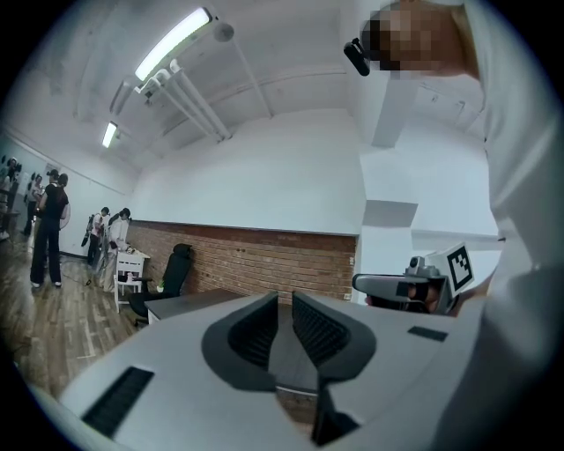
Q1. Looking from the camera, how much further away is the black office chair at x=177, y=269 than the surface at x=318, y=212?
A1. Roughly 0.24 meters.

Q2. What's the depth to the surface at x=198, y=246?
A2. Roughly 1.54 meters.

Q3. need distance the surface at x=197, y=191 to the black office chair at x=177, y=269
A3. Roughly 1.04 meters.

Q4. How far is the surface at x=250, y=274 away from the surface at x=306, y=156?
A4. Roughly 1.32 meters.

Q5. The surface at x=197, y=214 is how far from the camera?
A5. Roughly 1.48 meters.

